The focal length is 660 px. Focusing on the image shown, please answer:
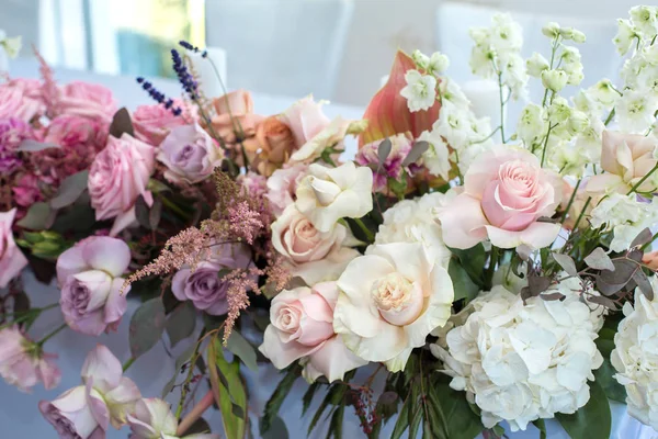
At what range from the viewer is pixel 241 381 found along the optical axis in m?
0.62

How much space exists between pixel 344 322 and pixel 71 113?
1.72ft

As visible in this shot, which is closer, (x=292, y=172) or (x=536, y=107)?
(x=536, y=107)

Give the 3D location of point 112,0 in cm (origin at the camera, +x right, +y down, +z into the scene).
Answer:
(-102, -103, 311)

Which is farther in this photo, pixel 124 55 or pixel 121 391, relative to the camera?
pixel 124 55

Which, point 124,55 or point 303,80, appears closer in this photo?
point 303,80

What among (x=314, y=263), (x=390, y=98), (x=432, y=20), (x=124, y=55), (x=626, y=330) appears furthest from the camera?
(x=124, y=55)

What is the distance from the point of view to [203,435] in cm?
60

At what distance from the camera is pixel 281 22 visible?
2.01 metres

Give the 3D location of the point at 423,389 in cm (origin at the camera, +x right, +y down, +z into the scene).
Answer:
(7, 13, 52)

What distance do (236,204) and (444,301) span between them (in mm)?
218

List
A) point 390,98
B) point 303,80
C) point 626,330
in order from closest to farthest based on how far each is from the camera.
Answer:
point 626,330 → point 390,98 → point 303,80

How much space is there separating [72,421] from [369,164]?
36 centimetres

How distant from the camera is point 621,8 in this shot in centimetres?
233

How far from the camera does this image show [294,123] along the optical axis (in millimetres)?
677

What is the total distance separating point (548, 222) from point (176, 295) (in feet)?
1.13

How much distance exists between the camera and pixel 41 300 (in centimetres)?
78

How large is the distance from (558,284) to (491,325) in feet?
0.23

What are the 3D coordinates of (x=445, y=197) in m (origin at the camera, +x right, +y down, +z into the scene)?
(0.09, -0.02, 0.53)

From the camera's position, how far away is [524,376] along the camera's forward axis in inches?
17.9

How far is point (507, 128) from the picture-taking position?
4.66ft

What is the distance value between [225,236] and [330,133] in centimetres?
15

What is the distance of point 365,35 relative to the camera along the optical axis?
2973 millimetres
